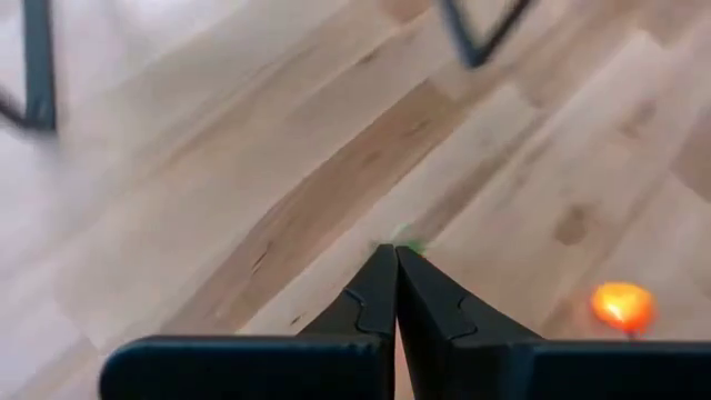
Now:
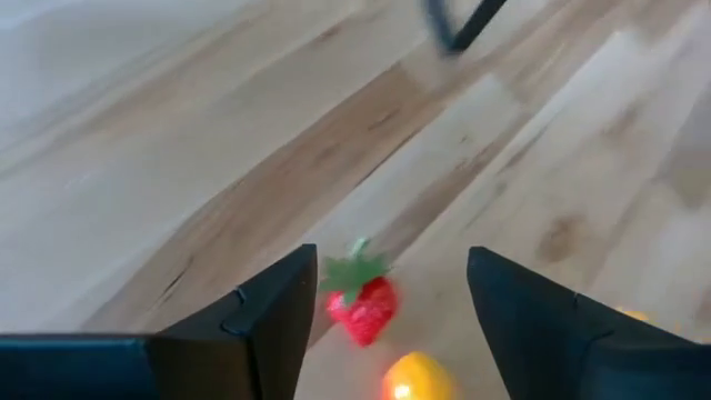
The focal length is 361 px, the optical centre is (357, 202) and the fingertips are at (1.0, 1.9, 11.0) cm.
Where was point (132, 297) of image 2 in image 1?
[227, 274]
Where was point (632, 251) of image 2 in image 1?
[643, 235]
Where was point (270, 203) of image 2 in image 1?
[328, 199]
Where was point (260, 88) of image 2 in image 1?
[316, 107]
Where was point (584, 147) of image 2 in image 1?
[599, 143]
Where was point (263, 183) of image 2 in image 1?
[322, 183]
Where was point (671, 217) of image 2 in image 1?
[684, 204]
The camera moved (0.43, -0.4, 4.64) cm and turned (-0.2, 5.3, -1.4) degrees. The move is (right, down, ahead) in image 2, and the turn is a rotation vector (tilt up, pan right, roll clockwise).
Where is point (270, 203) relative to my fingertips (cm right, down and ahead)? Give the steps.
Same point in image 1: (328, 199)
Lens distortion: small
With the camera's turn undone = (328, 199) rotated by (0.2, -5.3, 1.4) degrees = (294, 197)
Parallax in x = 294 − 270 = 24 px
Pixels from centre = 294 − 357 = -63 px
Depth = (focal length × move right − pixels from centre × move ahead) / parallax = (361 × 0.43 − (-63) × 4.64) / 24 = (155.23 − (-292.32)) / 24 = 447.55 / 24 = 18.6 cm
Right of the camera = (x − centre x) × depth / focal length = (270 − 357) × 18.6 / 361 = -4.5 cm
Down from the camera = (y − centre y) × depth / focal length = (203 − 202) × 18.6 / 361 = 0.1 cm
From the fingertips = (right, down, depth) − fingertips = (-4.5, 0.1, 18.6) − (1.0, 1.9, 11.0) = (-5.5, -1.8, 7.6) cm
Between the fingers? no
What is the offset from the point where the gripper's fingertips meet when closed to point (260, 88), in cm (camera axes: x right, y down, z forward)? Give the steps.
Same point in image 1: (316, 107)
Lens distortion: small
With the camera's turn undone = (316, 107) rotated by (0.2, -5.3, 1.4) degrees = (284, 103)
Parallax in x = 284 − 260 = 24 px
Pixels from centre = 284 − 357 = -73 px
Depth = (focal length × move right − pixels from centre × move ahead) / parallax = (361 × 0.43 − (-73) × 4.64) / 24 = (155.23 − (-338.72)) / 24 = 493.95 / 24 = 20.6 cm
Right of the camera = (x − centre x) × depth / focal length = (260 − 357) × 20.6 / 361 = -5.5 cm
Down from the camera = (y − centre y) × depth / focal length = (88 − 202) × 20.6 / 361 = -6.5 cm
From the fingertips = (right, down, depth) − fingertips = (-5.5, -6.5, 20.6) − (1.0, 1.9, 11.0) = (-6.5, -8.4, 9.6) cm
Between the fingers? no
